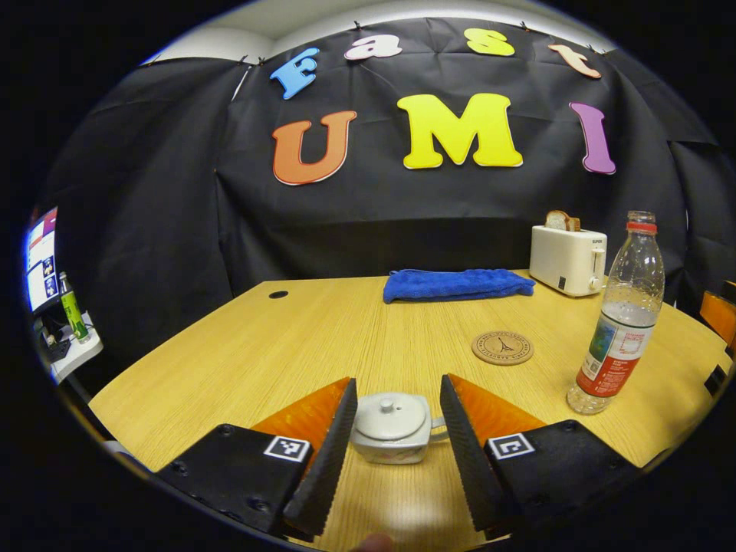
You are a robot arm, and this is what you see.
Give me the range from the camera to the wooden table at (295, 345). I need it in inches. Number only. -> 14.4
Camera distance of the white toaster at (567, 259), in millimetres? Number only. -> 380
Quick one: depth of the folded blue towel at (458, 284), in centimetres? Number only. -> 49.7
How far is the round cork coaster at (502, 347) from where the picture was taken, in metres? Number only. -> 0.283
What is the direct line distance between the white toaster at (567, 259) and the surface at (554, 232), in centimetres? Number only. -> 7.8
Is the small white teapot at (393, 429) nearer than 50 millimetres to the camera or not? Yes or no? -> No.
